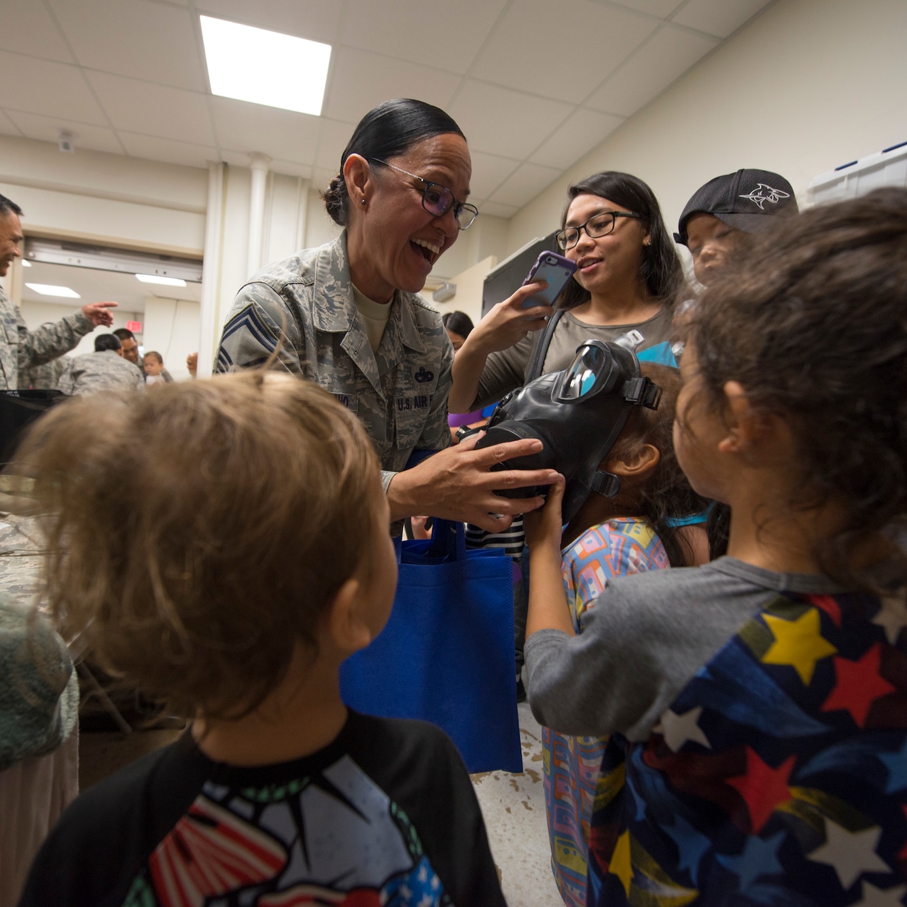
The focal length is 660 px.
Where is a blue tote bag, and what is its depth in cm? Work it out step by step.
Pixel: (445, 651)
Opposite edges: (437, 520), (469, 770)
Span in pixels = sqrt((469 - 437)^2 + (770 - 520)^2) = 252 px
Actual span: about 32.9 cm
Depth = focal length * actual span / span in pixels = 660 * 32.9 / 252 = 86.2 cm
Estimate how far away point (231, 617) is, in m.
0.57
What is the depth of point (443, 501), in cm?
85.9
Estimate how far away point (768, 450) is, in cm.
64.9
